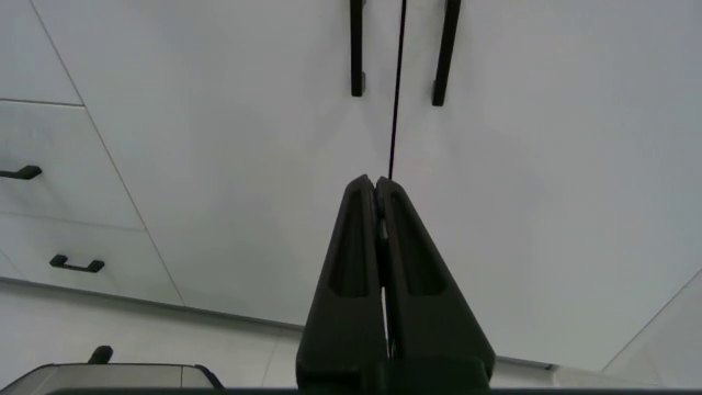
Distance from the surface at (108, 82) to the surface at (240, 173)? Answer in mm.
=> 184 mm.
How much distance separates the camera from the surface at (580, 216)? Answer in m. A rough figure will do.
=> 0.42 m.
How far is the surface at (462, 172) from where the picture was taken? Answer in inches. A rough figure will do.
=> 16 in.
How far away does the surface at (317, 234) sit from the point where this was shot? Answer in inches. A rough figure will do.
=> 20 in.
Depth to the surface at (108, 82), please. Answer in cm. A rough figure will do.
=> 42 cm.
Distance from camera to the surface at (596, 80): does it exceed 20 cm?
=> Yes.
